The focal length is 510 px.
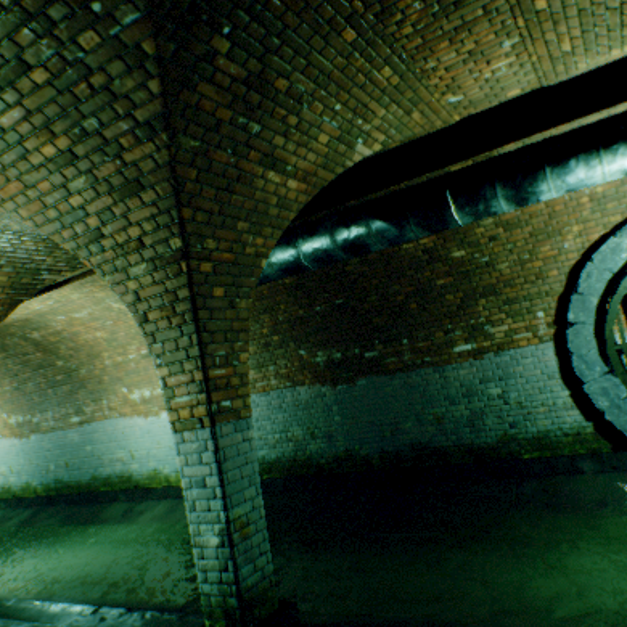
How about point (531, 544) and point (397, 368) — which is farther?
point (397, 368)

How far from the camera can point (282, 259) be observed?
263 inches

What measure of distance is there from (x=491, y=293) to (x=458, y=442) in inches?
96.0

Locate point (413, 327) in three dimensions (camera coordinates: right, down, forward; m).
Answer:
(1.69, 0.22, 8.38)

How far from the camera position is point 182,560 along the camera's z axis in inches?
332

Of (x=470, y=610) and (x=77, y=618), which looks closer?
(x=470, y=610)

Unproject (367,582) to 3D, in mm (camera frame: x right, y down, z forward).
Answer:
(662, 3194, 6052)

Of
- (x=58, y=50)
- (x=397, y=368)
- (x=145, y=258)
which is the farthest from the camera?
(x=397, y=368)

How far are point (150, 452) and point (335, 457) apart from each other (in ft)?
15.9

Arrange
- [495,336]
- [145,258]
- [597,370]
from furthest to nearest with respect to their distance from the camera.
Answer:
[495,336] → [597,370] → [145,258]

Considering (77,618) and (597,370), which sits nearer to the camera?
(77,618)

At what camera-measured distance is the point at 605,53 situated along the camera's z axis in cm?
404

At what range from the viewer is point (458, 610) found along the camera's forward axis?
184 inches

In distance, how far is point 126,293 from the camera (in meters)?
4.34

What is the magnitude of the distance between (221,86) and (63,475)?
1295 cm

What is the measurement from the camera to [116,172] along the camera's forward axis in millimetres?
3729

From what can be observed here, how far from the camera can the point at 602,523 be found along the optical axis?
5919mm

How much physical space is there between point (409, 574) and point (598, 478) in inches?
117

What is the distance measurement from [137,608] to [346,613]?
2.57 m

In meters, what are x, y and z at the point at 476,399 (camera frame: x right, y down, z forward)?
(2.59, 1.35, 7.89)

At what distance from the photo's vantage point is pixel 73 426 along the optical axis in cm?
1336

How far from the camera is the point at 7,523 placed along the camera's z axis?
13.8m

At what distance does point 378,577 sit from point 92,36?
601 cm
